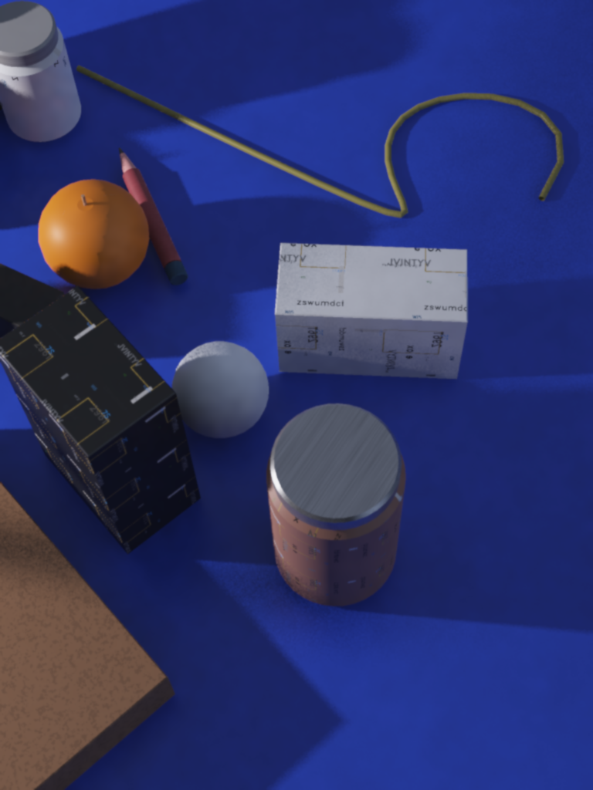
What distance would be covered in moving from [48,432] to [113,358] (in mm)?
82

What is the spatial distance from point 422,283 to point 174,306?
0.652 feet

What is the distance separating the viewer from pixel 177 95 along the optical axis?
40.49 inches

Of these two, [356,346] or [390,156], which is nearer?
[356,346]

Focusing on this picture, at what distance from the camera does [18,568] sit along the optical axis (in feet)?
2.610

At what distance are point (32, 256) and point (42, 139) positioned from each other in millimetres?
107

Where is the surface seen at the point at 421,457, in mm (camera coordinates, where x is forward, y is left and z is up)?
(871, -87, -43)

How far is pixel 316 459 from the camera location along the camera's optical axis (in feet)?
2.338

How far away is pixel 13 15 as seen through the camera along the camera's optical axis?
93.6cm

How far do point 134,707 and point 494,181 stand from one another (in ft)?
1.609

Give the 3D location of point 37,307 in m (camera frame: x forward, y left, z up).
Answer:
(0.881, 0.182, 0.062)

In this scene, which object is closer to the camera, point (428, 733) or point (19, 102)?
point (428, 733)

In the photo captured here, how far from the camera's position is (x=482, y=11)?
3.487 feet

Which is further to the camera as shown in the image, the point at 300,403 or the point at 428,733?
the point at 300,403

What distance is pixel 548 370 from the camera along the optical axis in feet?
2.953

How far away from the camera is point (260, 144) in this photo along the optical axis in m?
1.002

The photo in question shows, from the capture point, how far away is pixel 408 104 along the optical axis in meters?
1.018

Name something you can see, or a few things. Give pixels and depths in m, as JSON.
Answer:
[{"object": "box", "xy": [371, 310], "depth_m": 0.833}]
